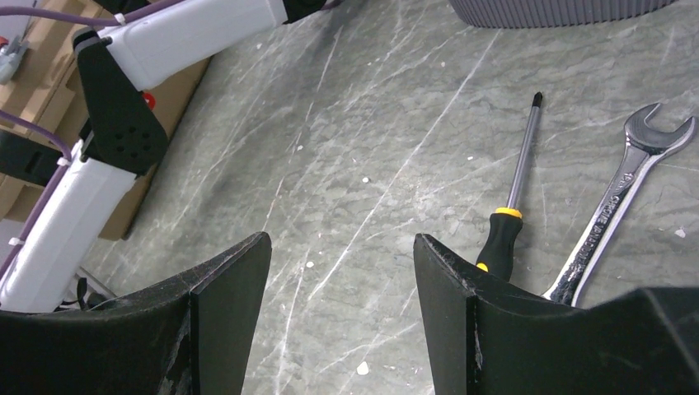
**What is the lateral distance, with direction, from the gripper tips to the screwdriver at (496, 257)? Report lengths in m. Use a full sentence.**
I need to move sideways to line up with the screwdriver at (496, 257), and the move is 0.094 m to the right.

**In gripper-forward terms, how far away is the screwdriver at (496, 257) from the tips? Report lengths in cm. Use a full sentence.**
The remaining forward travel before the fingers are even with the screwdriver at (496, 257) is 3.4 cm.

